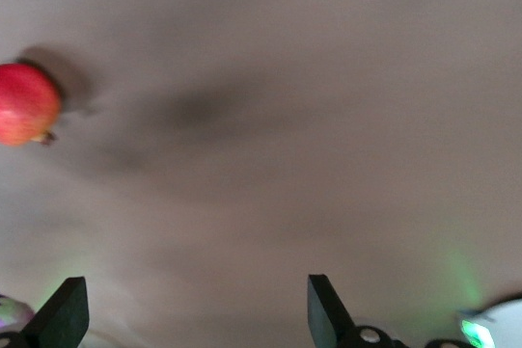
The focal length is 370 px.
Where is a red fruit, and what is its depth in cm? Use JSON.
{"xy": [14, 103], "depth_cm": 33.0}
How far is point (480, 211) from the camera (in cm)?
39.9
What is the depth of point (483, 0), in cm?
26.4
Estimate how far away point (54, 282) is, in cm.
69.1
